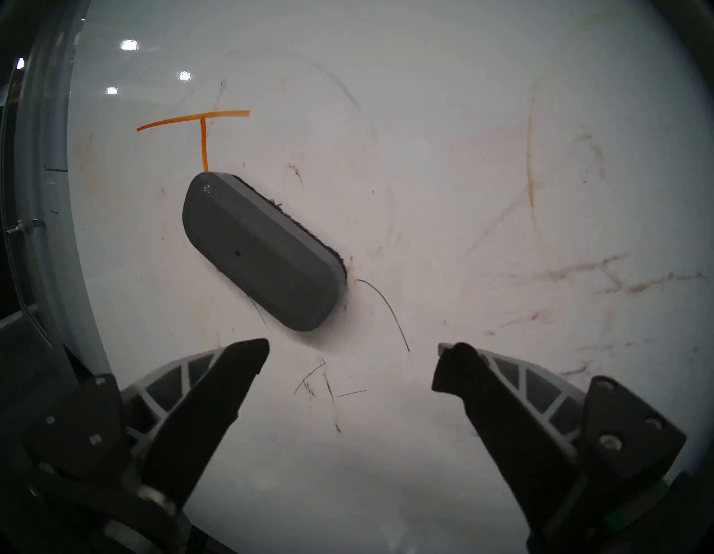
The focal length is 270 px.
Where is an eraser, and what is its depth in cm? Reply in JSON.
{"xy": [262, 252], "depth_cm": 16.2}
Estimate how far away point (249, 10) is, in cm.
13.9
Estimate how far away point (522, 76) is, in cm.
11.0
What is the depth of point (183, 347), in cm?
26.9
